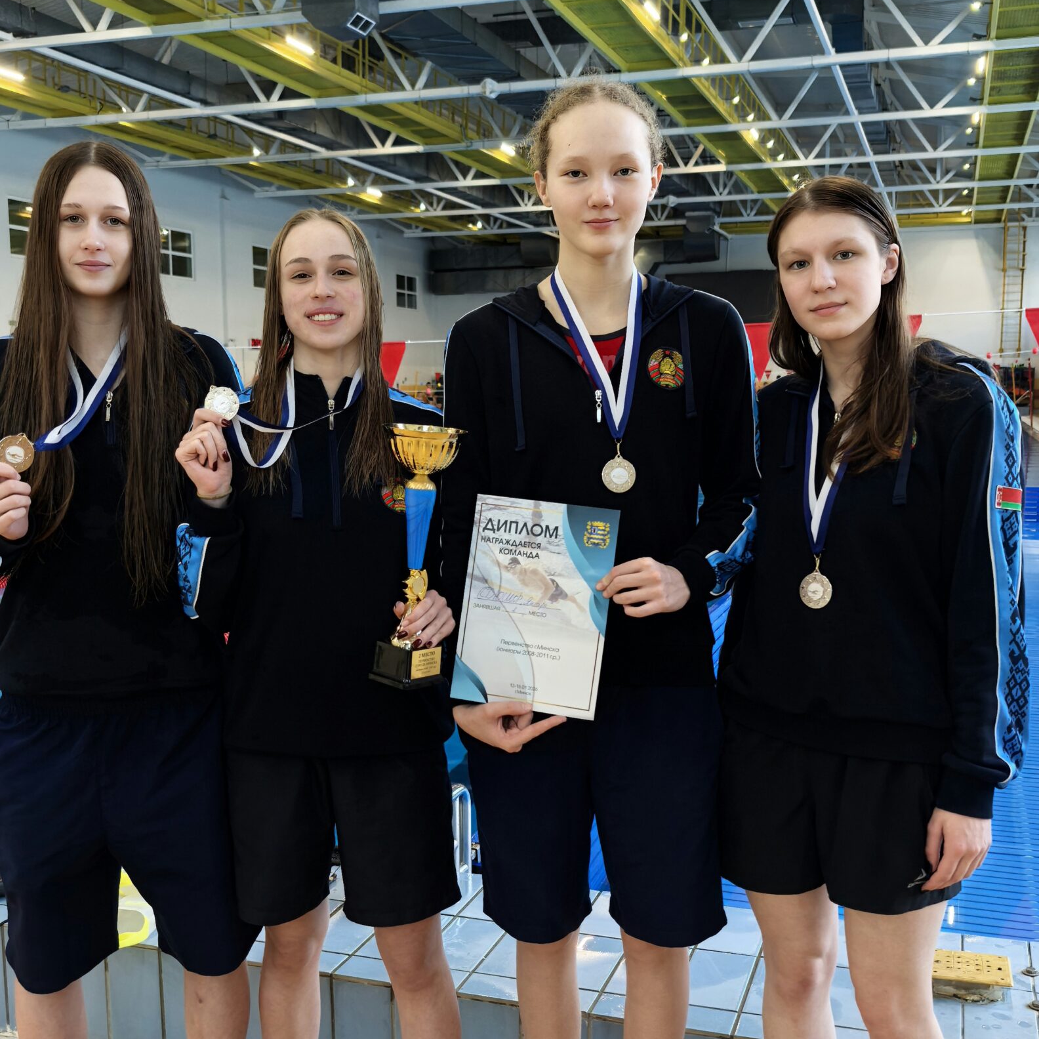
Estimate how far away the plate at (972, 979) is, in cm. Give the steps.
Edges: (932, 972), (1012, 981)
True size ≈ 15.5 cm
Size in pixels = sqrt((1012 - 932)^2 + (981 - 972)^2) = 81 px
Focal length ≈ 1310 px
Distance = focal length * true size / size in pixels = 1310 * 15.5 / 81 = 250.7 cm
